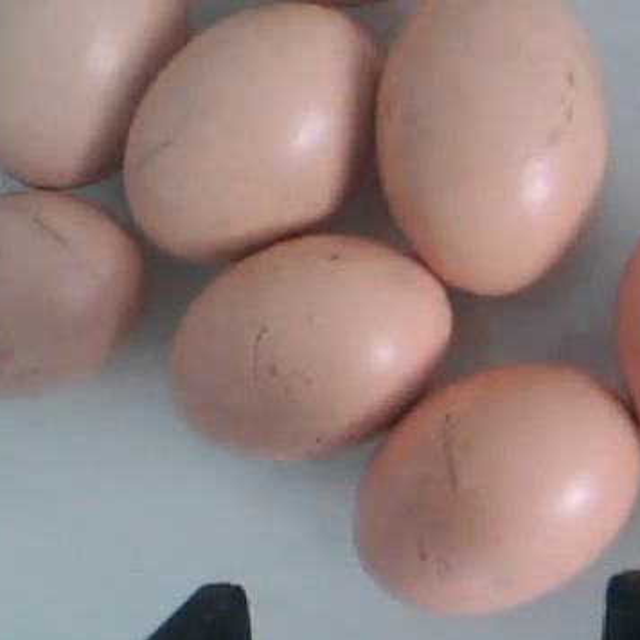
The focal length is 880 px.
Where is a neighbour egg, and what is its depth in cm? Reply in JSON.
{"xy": [498, 489], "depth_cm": 14.9}
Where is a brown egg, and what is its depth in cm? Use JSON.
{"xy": [15, 295], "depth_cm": 17.5}
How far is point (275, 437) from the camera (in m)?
0.162
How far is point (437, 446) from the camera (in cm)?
15.5
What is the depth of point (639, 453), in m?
0.155
